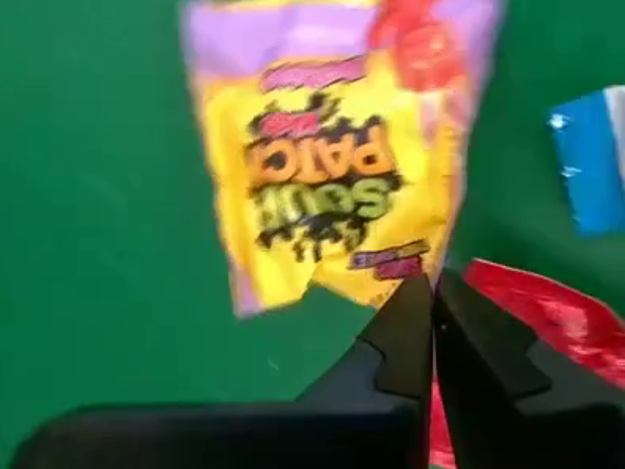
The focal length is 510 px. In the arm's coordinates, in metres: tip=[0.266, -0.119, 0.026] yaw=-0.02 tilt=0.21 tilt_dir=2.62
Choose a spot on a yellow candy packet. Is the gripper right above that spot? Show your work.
Yellow candy packet: pixel (339, 74)
Going straight down, the gripper lands at: (449, 245)
Offset right in the picture ≈ -0.025 m
Offset up in the picture ≈ 0.046 m
Picture right, in the arm's axes = (cos(yaw), sin(yaw)) = (cos(-0.02), sin(-0.02)) = (1.000, -0.020)
Picture up, in the arm's axes = (-sin(yaw), cos(yaw)) = (0.020, 1.000)
Move = offset right · picture right + offset up · picture up = -0.025 · (1.000, -0.020) + 0.046 · (0.020, 1.000) = (-0.024, 0.046) m
Goal = tip + move = (0.266, -0.119) + (-0.024, 0.046) = (0.242, -0.073) m
Distance to move = √((-0.024)² + 0.046²) = 0.052 m
Lined up (within 0.02 m)? 0.052 ≥ 0.02, so no
